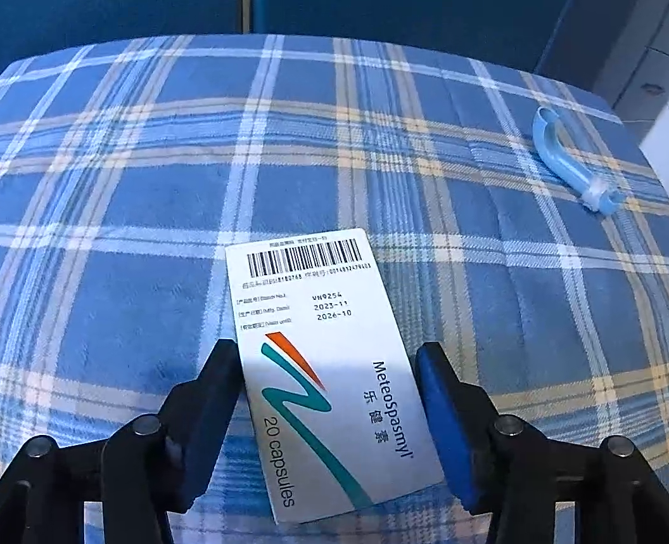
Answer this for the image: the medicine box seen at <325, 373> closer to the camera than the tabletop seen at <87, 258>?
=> Yes.
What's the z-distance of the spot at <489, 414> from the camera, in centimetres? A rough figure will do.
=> I'd say 8 cm.
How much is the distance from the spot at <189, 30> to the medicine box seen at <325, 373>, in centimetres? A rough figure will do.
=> About 36 cm apart.
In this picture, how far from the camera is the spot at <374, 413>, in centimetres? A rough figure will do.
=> About 11 cm.
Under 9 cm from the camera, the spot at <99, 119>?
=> No.
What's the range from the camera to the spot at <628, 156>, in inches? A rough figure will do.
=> Roughly 9 in.
